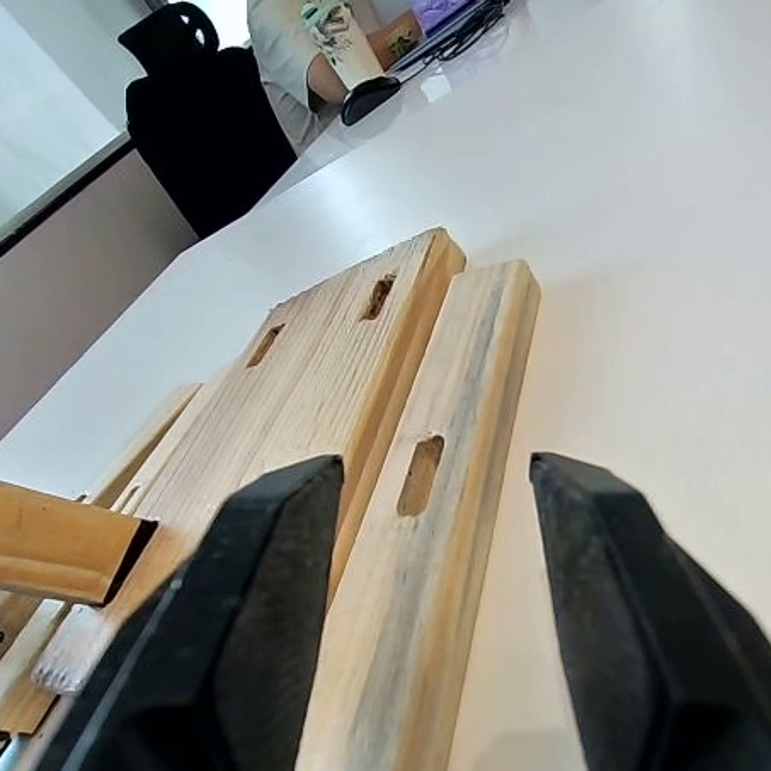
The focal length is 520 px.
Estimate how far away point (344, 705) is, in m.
0.11
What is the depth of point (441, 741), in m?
0.11
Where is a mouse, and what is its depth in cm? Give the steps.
Pixel: (368, 94)
Edge pixels: (340, 115), (394, 76)
Size in pixels = √((394 − 340)² + (115 − 76)²) = 67 px
True size ≈ 9.4 cm
Distance = focal length × true size ÷ size in pixels = 520 × 9.4 ÷ 67 = 73.0 cm
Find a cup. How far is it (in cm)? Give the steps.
Pixel: (334, 29)
Edge pixels: (322, 51), (360, 29)
Size in pixels = √((360 − 322)² + (51 − 29)²) = 44 px
True size ≈ 7.0 cm
Distance = focal length × true size ÷ size in pixels = 520 × 7.0 ÷ 44 = 82.7 cm
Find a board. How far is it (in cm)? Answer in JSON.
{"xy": [402, 616], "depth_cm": 12.1}
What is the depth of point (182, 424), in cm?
27.7
